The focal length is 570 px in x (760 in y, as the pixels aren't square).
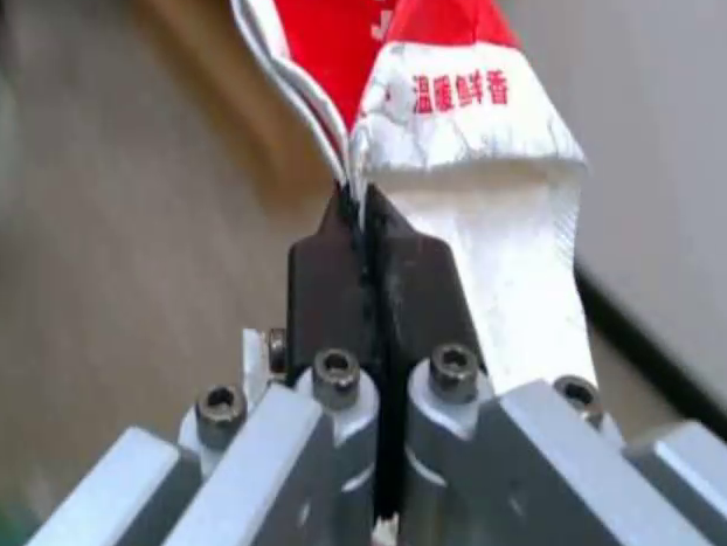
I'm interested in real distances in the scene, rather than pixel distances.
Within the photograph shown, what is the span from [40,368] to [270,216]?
12.38 inches

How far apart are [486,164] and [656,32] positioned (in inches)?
27.99

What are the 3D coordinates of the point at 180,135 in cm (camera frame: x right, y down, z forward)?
(-24.1, -13.6, 72.2)

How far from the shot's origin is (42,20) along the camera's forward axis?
743 mm

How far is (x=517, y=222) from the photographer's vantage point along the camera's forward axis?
16.9 cm

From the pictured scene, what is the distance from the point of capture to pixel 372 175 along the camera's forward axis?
149 mm

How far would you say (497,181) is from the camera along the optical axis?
0.166 meters

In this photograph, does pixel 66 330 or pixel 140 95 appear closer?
pixel 66 330

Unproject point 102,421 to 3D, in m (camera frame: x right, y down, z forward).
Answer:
(-0.213, 0.091, 0.450)

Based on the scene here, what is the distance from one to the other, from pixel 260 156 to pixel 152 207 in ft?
0.499

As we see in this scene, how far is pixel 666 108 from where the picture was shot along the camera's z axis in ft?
2.508

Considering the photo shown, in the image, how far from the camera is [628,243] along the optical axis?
2.733ft

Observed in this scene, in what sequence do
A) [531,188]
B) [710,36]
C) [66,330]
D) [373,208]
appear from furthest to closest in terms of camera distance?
[710,36], [66,330], [531,188], [373,208]

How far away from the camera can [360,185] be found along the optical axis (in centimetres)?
14.3

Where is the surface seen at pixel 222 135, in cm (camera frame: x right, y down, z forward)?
(-19.3, -14.1, 75.7)

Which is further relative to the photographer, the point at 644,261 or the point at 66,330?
the point at 644,261

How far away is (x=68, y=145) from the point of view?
2.035 ft

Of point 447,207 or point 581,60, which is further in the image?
point 581,60

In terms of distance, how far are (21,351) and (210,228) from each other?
0.777 feet

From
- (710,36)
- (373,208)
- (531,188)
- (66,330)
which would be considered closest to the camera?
(373,208)

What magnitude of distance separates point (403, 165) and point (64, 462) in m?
0.378

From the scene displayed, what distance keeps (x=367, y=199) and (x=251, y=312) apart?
1.545 ft

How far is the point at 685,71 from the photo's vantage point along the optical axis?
0.743 m
